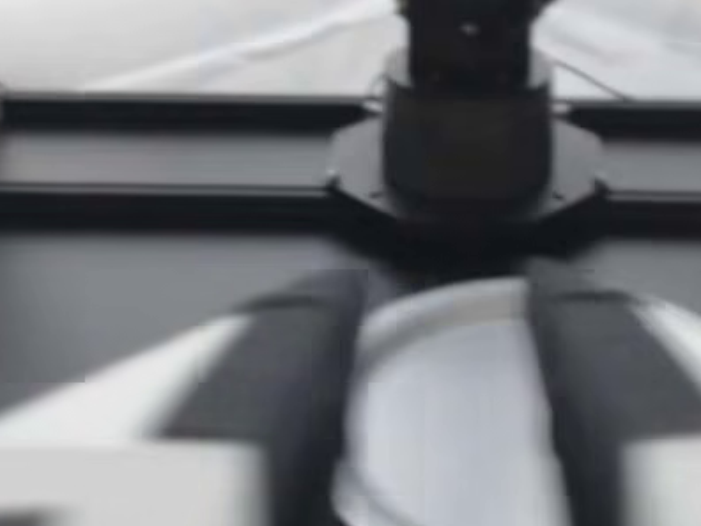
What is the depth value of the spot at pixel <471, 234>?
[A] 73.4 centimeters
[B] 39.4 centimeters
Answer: A
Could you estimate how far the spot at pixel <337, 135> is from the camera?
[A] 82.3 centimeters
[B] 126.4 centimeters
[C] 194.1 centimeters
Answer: A
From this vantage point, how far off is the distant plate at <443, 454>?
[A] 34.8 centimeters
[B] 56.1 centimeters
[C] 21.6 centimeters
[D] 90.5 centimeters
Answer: B
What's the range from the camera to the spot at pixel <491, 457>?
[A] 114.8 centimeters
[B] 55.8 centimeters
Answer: B
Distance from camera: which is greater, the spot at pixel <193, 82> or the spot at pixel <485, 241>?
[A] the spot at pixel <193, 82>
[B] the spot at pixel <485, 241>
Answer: A
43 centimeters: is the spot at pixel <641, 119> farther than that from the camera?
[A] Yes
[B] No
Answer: A
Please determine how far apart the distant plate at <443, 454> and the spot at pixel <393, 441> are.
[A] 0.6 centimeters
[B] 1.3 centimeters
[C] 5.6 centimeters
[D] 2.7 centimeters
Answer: D
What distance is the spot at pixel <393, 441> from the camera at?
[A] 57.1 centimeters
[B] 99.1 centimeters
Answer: A
